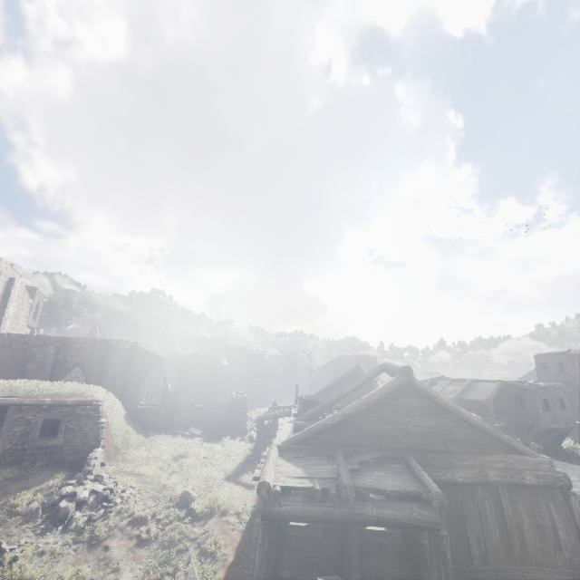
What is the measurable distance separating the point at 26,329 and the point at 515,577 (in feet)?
131

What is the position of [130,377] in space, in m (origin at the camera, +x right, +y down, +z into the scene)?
(-12.46, 6.85, 22.72)

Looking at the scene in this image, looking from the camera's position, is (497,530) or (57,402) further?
(57,402)

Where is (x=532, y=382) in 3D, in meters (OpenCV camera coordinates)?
(19.42, 7.44, 23.23)

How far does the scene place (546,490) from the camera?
29.8 ft

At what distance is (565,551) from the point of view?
28.0 feet

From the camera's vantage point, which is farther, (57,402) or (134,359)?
(134,359)

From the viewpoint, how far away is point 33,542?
360 inches

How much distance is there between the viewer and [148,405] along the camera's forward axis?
75.4ft

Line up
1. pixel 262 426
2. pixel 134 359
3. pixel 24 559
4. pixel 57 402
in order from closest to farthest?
pixel 24 559
pixel 57 402
pixel 262 426
pixel 134 359

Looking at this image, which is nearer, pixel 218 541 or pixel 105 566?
pixel 105 566

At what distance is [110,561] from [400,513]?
8921mm

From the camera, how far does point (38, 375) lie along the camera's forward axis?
2014 cm

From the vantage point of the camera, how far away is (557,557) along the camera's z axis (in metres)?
8.49

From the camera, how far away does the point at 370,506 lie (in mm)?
7492

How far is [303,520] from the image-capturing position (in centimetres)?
745

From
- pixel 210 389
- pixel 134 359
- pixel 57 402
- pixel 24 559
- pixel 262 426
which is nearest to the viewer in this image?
pixel 24 559

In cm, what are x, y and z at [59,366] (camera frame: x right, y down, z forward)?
(-1670, 555, 2100)

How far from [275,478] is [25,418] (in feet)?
42.7

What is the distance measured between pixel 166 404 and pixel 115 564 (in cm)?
1520

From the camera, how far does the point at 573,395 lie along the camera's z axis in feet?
94.3

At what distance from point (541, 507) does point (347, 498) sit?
648 cm

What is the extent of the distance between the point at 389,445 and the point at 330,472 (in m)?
2.59
